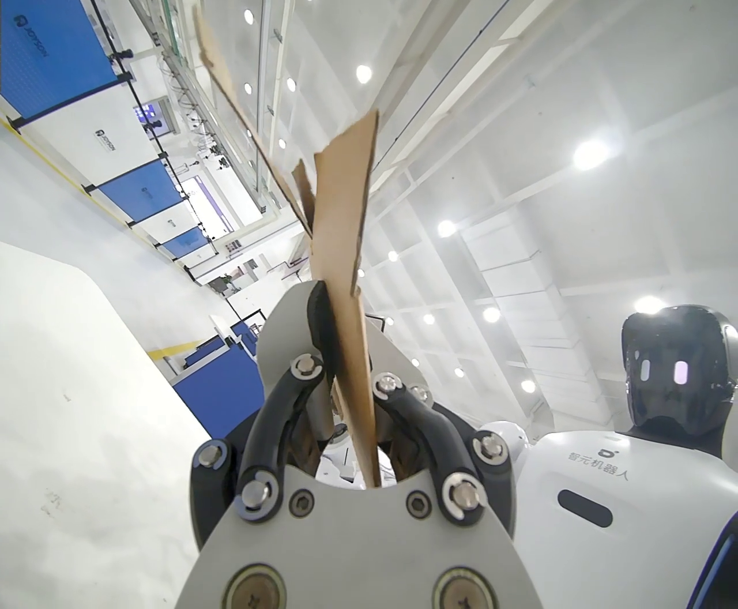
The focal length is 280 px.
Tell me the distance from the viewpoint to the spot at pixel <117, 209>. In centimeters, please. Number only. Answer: 374.2
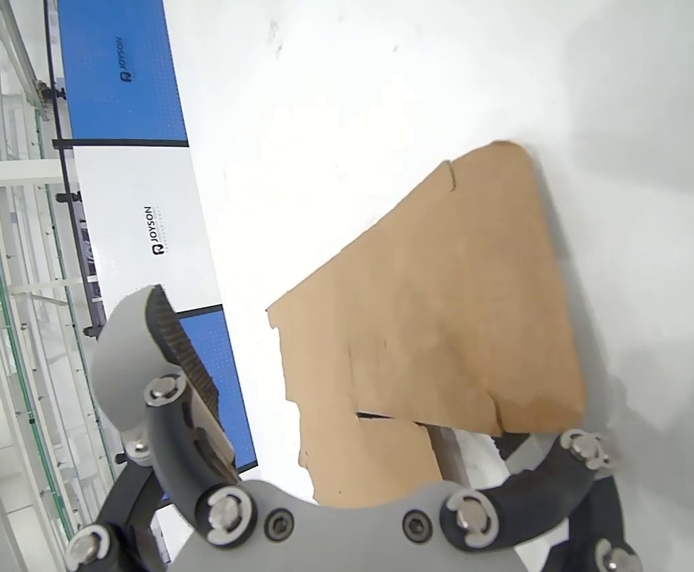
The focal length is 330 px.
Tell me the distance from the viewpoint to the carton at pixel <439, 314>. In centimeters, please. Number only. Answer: 11.3
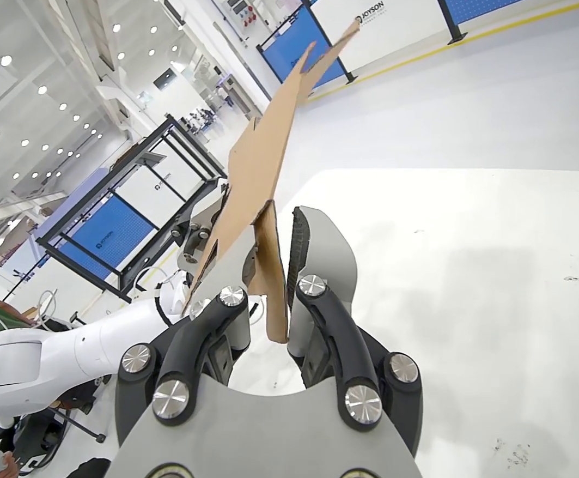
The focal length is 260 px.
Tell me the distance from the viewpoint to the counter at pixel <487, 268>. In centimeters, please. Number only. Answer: 28.9
